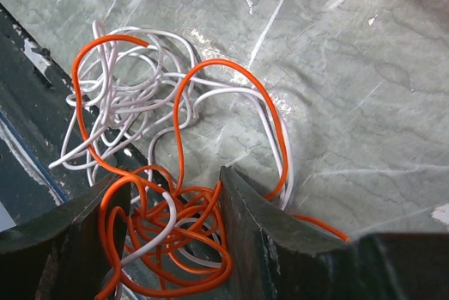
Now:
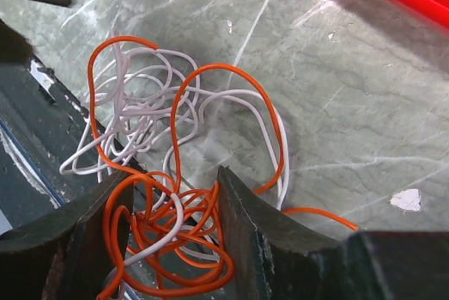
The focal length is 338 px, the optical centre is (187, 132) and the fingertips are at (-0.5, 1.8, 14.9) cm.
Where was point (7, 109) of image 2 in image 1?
[1, 92]
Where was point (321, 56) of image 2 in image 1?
[358, 45]
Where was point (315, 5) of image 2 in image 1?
out of view
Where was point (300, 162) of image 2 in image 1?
[328, 164]
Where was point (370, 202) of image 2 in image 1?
[407, 214]
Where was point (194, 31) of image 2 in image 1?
[208, 11]
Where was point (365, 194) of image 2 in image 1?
[402, 205]
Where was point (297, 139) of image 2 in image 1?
[325, 139]
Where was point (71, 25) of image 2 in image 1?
[68, 0]
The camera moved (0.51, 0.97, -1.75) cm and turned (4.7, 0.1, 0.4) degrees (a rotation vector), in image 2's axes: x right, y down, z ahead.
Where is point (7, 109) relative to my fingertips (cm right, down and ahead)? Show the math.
Same point in image 1: (1, 92)
Lens distortion: small
With the camera's turn undone = (1, 92) rotated by (-4.7, -0.1, -0.4) degrees = (1, 121)
Parallax in y = 121 - 109 = 12 px
Pixels from centre = 121 - 132 = -11 px
Depth = (focal length × move down - pixels from centre × move ahead) / parallax = (338 × 0.97 - (-11) × (-1.75)) / 12 = (327.86 - 19.25) / 12 = 308.61 / 12 = 25.7 cm
Right of the camera ≈ -13.8 cm
Down from the camera ≈ -1.8 cm
Offset = (right, down, depth) - fingertips = (-13.8, -1.8, 25.7) - (-0.5, 1.8, 14.9) = (-13.3, -3.6, 10.8) cm
Would the fingertips close on that exact spot? no
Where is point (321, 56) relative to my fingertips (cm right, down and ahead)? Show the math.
Same point in image 1: (358, 45)
Lens distortion: small
With the camera's turn undone = (358, 45) rotated by (-4.7, -0.1, -0.4) degrees = (354, 73)
Parallax in x = 354 - 321 = 33 px
Pixels from centre = 354 - 187 = 167 px
Depth = (focal length × move right - pixels from centre × move ahead) / parallax = (338 × 0.51 - 167 × (-1.75)) / 33 = (172.38 - (-292.25)) / 33 = 464.63 / 33 = 14.1 cm
Right of the camera = (x - centre x) × depth / focal length = (321 - 187) × 14.1 / 338 = 5.6 cm
Down from the camera = (y - centre y) × depth / focal length = (56 - 132) × 14.1 / 338 = -3.2 cm
Offset = (right, down, depth) - fingertips = (5.6, -3.2, 14.1) - (-0.5, 1.8, 14.9) = (6.1, -5.0, -0.8) cm
Would the fingertips close on that exact spot? no
